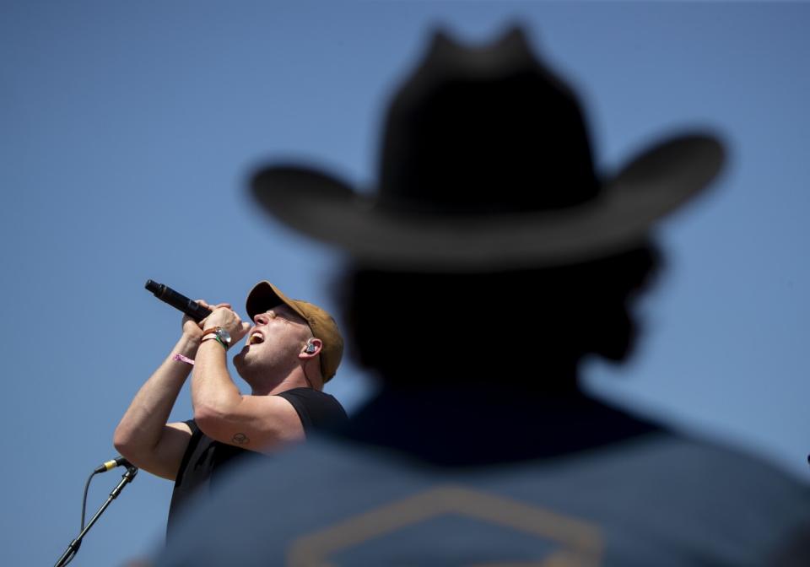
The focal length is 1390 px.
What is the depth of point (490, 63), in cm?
167.5
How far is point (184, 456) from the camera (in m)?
2.93
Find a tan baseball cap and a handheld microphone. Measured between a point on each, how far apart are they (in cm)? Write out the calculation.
Tan baseball cap: pixel (311, 317), depth: about 310.5 cm
Handheld microphone: pixel (178, 300), depth: about 318.2 cm
Offset across the image: about 31.3 cm
Depth offset = 318.2 - 310.5 = 7.7 cm
Total distance = sqrt(offset across the image^2 + depth offset^2) = sqrt(31.3^2 + 7.7^2) = 32.2 cm
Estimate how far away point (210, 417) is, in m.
2.71
